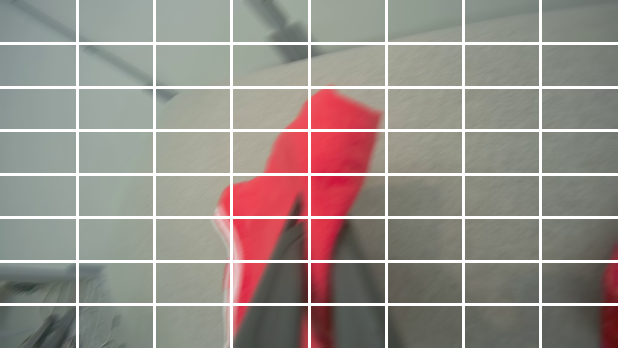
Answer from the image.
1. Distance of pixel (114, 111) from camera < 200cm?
yes
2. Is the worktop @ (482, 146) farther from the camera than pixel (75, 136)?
no
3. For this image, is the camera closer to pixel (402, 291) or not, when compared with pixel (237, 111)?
yes
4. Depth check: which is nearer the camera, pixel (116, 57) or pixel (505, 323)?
Pixel (505, 323) is nearer the lens.
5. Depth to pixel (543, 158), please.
Roughly 14.5cm.
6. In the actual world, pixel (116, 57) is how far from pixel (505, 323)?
Straight line: 145.1cm.
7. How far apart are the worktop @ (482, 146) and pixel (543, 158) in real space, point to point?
About 3.4cm, straight-line.
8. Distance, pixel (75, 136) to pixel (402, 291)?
approx 135.6cm
